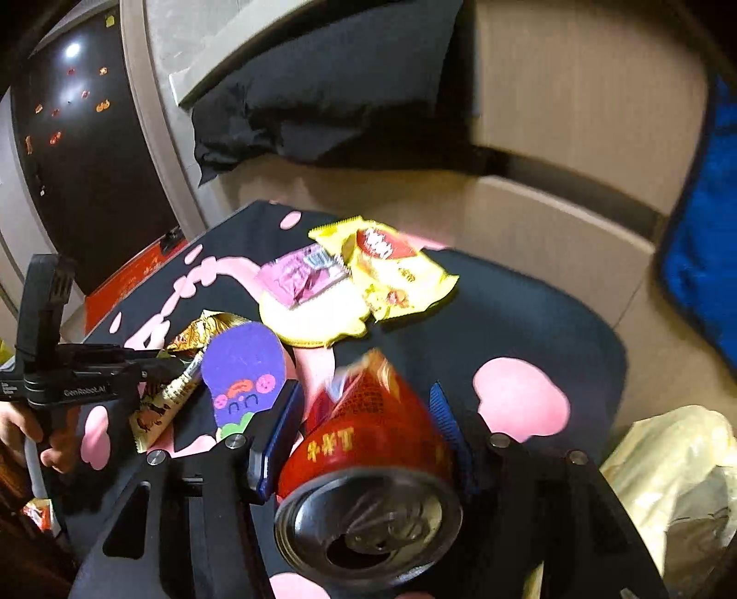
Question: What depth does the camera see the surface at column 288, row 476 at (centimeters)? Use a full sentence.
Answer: The depth of the surface at column 288, row 476 is 6.8 cm.

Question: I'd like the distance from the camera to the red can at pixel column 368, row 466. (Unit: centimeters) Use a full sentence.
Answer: The camera is separated from the red can at pixel column 368, row 466 by 6.2 cm.

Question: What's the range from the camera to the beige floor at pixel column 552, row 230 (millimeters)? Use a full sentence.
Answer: The beige floor at pixel column 552, row 230 appears at a camera distance of 175 mm.

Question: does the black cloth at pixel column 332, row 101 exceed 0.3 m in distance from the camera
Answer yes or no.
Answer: no

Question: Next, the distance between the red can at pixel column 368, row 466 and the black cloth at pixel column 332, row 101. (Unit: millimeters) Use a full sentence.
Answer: distance from the red can at pixel column 368, row 466 to the black cloth at pixel column 332, row 101 is roughly 244 mm

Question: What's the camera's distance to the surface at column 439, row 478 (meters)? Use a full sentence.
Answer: The depth of the surface at column 439, row 478 is 0.062 m.

